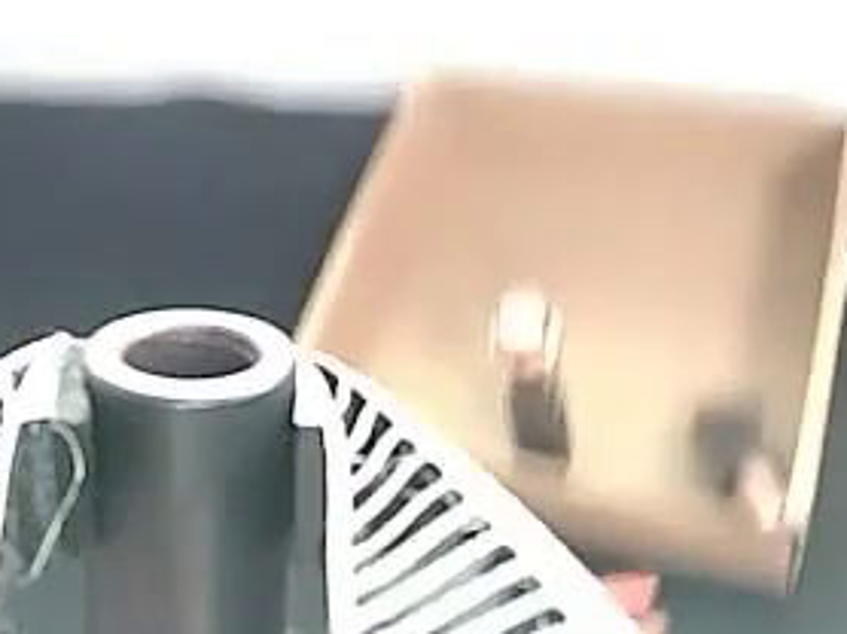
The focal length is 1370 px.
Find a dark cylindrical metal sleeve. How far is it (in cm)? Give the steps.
Location: (202, 598)
Edges: (89, 534), (287, 534)
Size in the image = 287 - 89 = 198 px
Actual size ≈ 1.9 cm
Depth = focal length * actual size / size in the image = 1370 * 1.9 / 198 = 13.1 cm
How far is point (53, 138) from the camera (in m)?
0.628
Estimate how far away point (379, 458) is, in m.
0.116
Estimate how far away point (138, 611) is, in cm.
12.9
